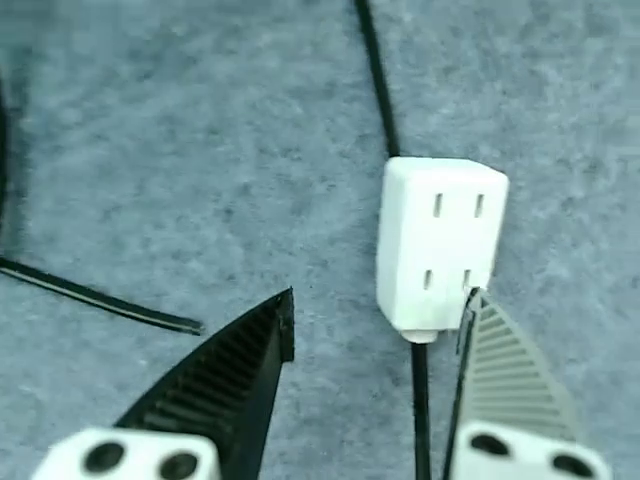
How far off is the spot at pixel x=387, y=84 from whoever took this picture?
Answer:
roughly 13.0 cm
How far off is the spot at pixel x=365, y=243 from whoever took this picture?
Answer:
roughly 14.9 cm
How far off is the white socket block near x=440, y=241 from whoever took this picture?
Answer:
roughly 12.5 cm
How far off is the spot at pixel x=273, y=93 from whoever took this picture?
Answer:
roughly 13.2 cm
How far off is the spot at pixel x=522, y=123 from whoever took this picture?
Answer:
roughly 13.2 cm
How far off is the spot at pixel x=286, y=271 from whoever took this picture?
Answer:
roughly 15.4 cm
